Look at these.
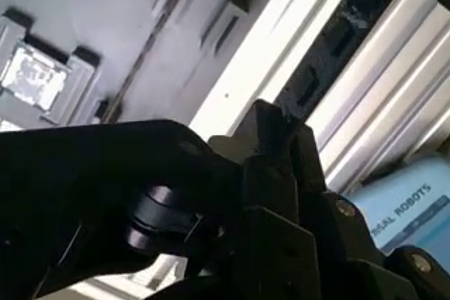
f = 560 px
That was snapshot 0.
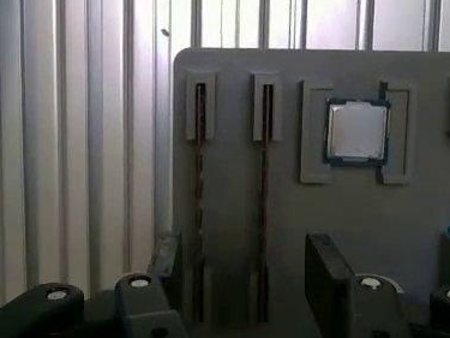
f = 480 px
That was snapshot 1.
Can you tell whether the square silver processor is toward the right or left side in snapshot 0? Left
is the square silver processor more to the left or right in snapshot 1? Right
